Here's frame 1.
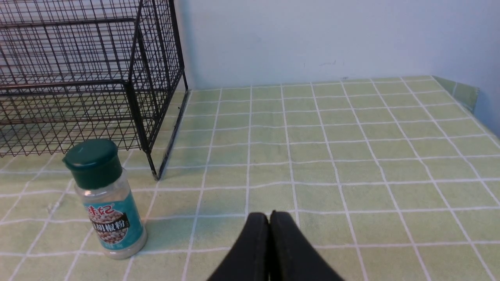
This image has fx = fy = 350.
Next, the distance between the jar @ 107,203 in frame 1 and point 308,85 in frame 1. My estimate is 38.2cm.
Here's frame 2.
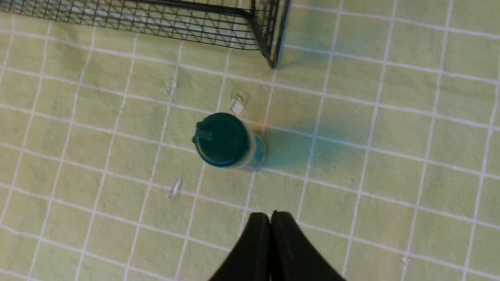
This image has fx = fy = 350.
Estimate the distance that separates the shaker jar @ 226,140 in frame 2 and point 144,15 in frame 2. That's roughly 20.5cm.
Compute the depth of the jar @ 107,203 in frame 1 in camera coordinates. About 27.2cm.
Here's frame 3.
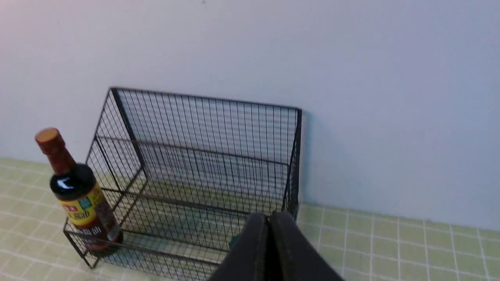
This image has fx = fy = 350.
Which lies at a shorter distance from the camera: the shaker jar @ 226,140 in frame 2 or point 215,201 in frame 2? The shaker jar @ 226,140 in frame 2 is closer.
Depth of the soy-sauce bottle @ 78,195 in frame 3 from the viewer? Roughly 52.1cm.
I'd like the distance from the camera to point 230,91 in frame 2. I'd estimate 34.1cm.
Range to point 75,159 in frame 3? Point 75,159 in frame 3 sits about 85.6cm away.
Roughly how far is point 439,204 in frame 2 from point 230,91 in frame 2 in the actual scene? 21.3cm or so.
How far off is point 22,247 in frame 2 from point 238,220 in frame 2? ~22.0cm
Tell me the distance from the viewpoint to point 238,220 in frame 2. I'd say 32.7cm.
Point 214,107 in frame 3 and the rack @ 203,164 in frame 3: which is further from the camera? The rack @ 203,164 in frame 3 is further.
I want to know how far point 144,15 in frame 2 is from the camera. The depth is 36.0cm.
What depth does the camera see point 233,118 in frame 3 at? The camera is 64.2cm from point 233,118 in frame 3.
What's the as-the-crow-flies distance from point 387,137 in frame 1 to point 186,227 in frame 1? About 26.7cm, straight-line.
